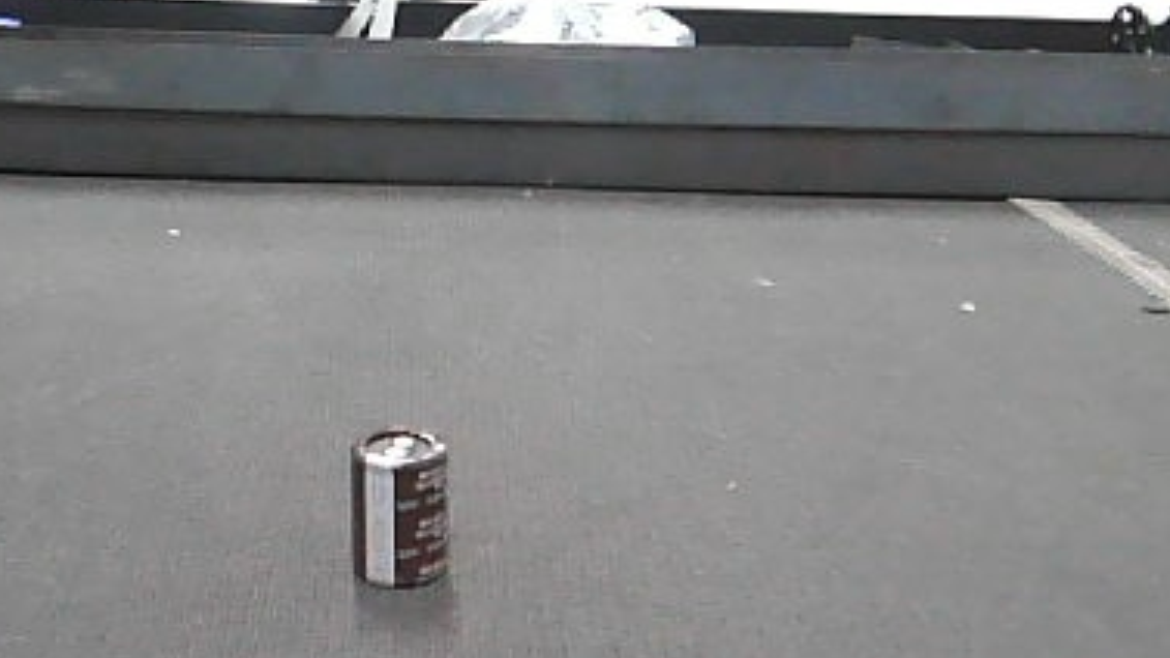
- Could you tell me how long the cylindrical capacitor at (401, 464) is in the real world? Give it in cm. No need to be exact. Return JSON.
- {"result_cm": 5}
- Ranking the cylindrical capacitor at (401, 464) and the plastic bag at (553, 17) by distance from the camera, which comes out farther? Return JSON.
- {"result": "plastic bag"}
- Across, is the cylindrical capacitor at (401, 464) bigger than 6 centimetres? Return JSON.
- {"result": false}
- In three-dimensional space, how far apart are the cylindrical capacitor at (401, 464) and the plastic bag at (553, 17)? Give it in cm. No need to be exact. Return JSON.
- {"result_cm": 128}
